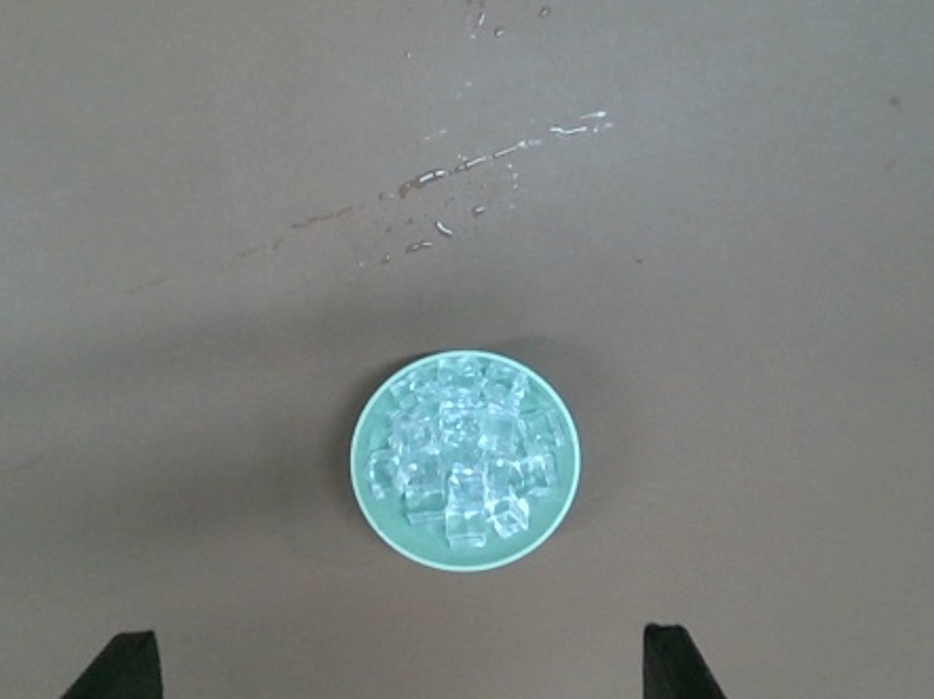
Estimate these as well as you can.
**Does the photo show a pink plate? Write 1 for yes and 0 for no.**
0

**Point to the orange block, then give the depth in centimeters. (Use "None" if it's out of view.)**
None

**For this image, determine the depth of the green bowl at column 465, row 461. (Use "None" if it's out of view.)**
49.9 cm

